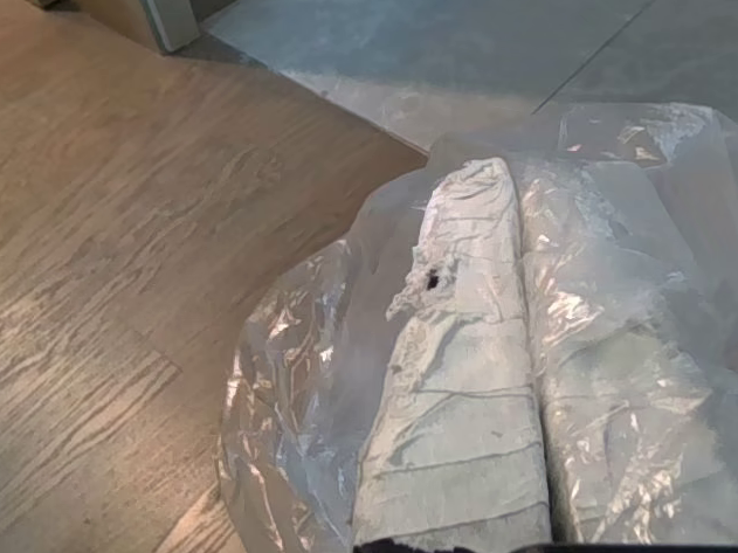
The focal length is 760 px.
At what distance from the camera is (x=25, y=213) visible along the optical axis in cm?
109.9

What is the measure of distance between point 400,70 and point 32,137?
0.577 meters

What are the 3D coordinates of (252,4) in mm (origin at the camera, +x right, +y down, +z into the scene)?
(-210, -492, 1357)

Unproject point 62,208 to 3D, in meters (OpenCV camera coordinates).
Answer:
(-0.427, -0.097, 1.098)

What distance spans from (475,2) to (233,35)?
0.428m

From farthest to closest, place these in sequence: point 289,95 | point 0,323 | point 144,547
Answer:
point 289,95 > point 0,323 > point 144,547

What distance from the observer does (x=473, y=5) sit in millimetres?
1297

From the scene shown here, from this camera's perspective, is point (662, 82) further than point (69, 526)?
Yes

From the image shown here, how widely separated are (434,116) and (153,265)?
1.497 feet

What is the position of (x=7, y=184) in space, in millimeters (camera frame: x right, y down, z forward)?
(-521, -136, 1139)

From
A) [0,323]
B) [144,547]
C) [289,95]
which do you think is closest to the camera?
[144,547]

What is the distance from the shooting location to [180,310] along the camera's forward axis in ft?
3.183

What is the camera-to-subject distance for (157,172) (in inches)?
44.12

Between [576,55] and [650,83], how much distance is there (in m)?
0.133

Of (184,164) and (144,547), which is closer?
(144,547)

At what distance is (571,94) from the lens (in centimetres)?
113.0

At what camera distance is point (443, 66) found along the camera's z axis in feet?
3.941

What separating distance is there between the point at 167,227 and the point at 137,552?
432 millimetres

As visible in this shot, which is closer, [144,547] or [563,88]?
[144,547]

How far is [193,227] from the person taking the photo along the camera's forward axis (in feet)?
3.448

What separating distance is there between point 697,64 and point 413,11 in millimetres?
495

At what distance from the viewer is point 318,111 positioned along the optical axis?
3.818 ft

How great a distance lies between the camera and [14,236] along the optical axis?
1074 millimetres
